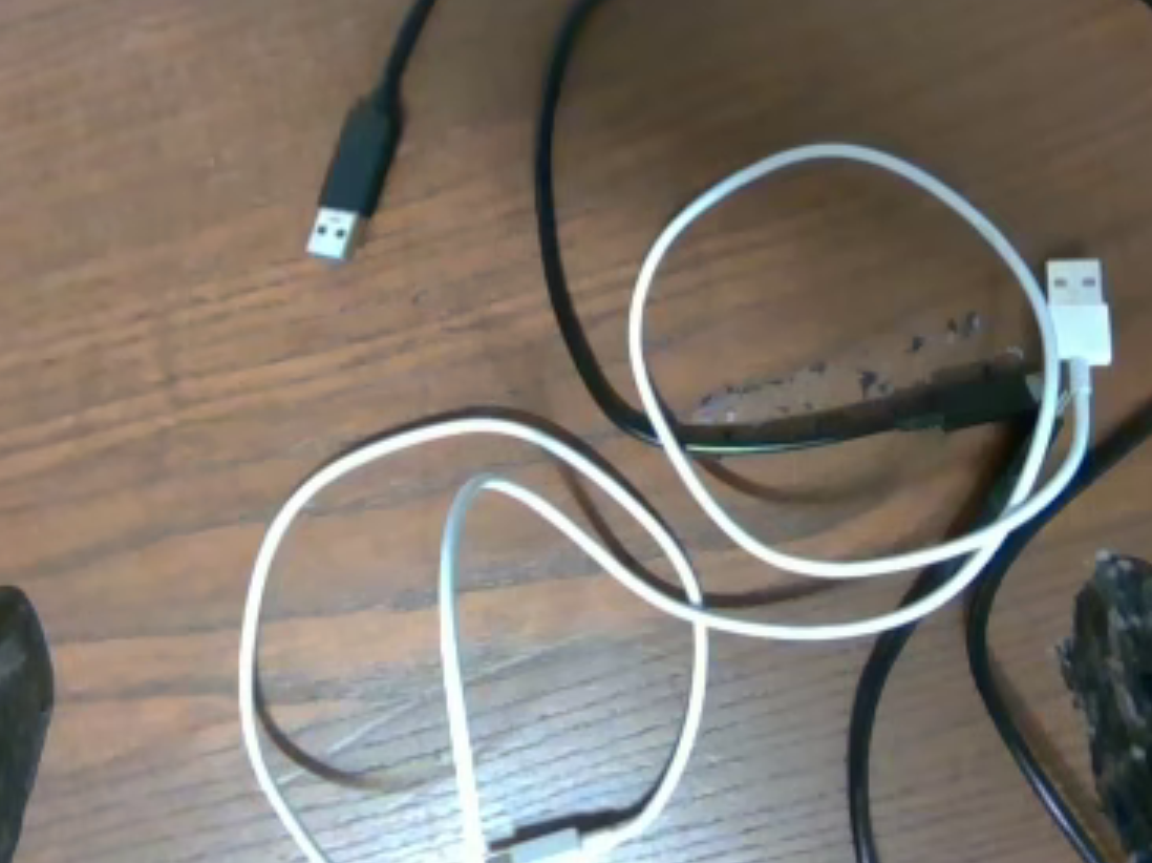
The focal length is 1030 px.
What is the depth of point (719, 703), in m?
0.247
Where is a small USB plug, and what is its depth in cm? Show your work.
Location: (1078, 294)
Edges: (1075, 258), (1083, 359)
Size in pixels = sqrt((1083 - 1075)**2 + (359 - 258)**2) = 101 px
Real size ~ 2.5 cm
Depth = focal length * real size / size in pixels = 1030 * 2.5 / 101 = 25.5 cm
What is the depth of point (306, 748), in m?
0.253
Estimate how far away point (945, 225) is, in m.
0.256
